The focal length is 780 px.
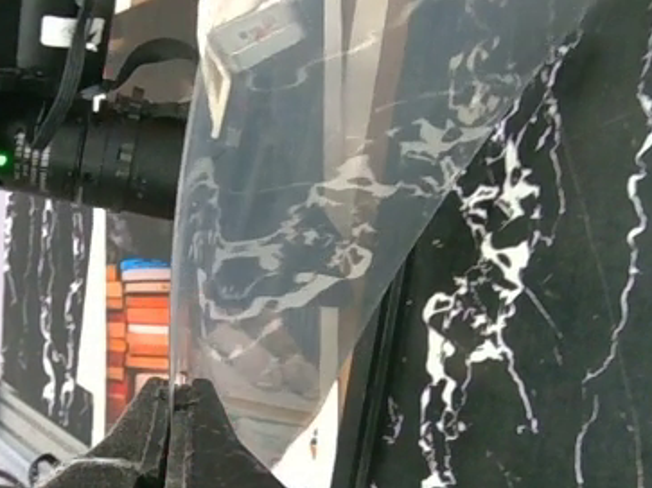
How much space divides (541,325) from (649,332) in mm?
51

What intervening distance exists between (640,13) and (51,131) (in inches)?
10.69

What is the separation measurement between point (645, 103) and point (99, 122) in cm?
25.0

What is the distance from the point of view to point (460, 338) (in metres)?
0.437

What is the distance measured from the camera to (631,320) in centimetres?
37.7

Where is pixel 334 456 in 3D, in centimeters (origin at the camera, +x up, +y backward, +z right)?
(-13.6, -49.6, 0.5)

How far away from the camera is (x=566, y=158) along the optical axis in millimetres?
399

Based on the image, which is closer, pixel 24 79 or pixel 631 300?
pixel 24 79

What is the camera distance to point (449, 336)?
0.442 meters

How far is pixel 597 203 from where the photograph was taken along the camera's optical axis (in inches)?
15.31

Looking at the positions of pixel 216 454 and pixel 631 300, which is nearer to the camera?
pixel 216 454

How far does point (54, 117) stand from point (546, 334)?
0.858 ft

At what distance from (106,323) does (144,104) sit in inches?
13.57

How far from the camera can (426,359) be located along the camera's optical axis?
45.3 cm

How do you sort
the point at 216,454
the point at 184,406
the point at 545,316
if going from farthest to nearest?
the point at 545,316
the point at 184,406
the point at 216,454

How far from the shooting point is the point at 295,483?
519 millimetres

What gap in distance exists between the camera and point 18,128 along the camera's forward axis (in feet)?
1.154

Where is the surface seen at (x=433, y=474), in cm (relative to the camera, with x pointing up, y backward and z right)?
(-13.2, -44.8, 6.0)

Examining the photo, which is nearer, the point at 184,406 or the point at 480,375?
the point at 184,406

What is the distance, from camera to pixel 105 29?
13.87 inches

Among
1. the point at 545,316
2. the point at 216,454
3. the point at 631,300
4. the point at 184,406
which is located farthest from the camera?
the point at 545,316

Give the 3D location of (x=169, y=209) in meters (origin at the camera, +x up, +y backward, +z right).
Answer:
(0.018, -0.395, -0.081)

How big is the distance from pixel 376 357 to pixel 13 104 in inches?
9.96
